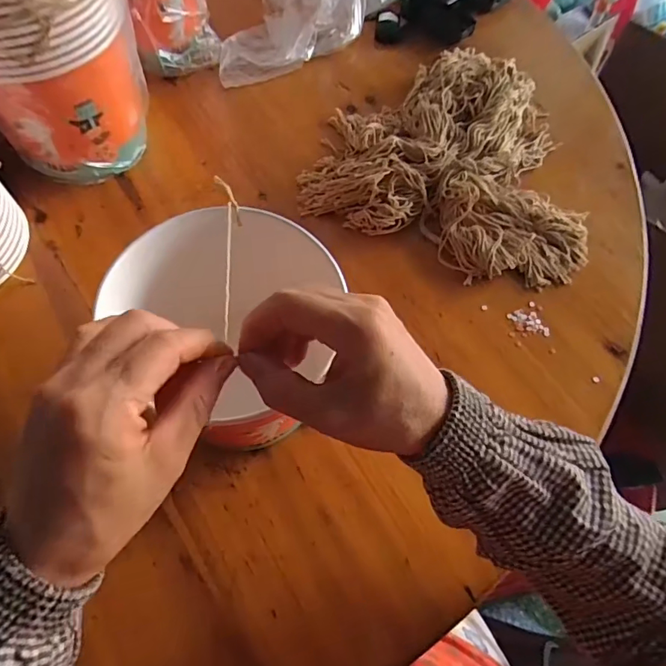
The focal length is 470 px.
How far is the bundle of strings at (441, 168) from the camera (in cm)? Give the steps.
Endpoints: (302, 212), (583, 213)
Real span ≈ 33.0 cm
Span in pixels = √((583 - 302)² + (213 - 212)²) = 281 px
Distance = focal length · real span / span in pixels = 470 · 33.0 / 281 = 55.2 cm
